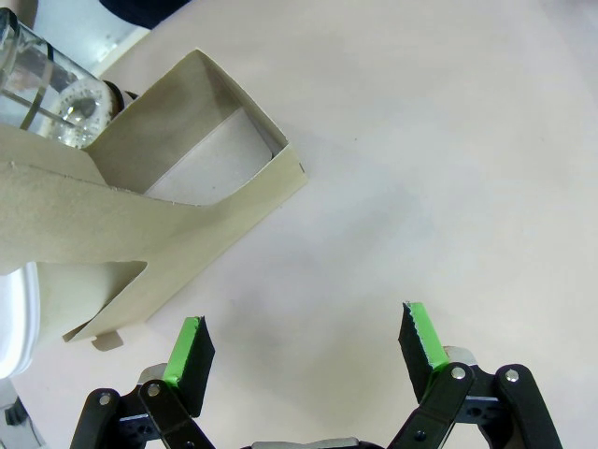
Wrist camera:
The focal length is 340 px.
measured distance pixel (148,255) to pixel (391,66) (inches) = 8.9
nearer of pixel (461,380) and pixel (368,275) = pixel (461,380)
pixel (179,319) distance from lens (inches) = 10.0
estimated depth of pixel (148,255) (inches) = 6.5
camera range to pixel (413,273) (inches) = 9.1
pixel (318,360) depth estimate (inches) = 9.3
